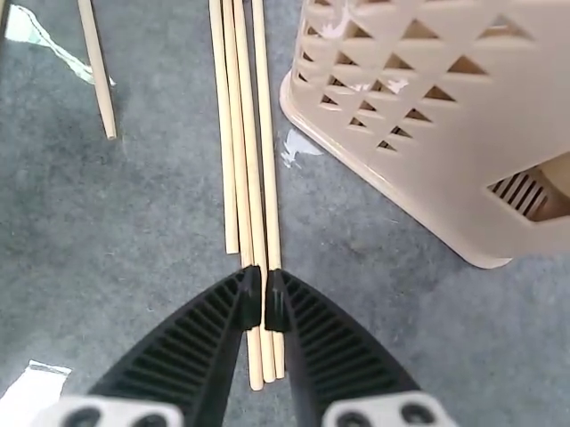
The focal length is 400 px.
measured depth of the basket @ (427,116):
0.133 m
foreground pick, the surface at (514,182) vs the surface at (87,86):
The surface at (514,182)
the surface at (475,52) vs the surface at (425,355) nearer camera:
The surface at (475,52)
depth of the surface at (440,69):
0.113 m
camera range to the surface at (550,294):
0.200 m
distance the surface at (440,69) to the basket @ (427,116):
0.022 m
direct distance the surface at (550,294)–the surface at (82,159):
0.237 m
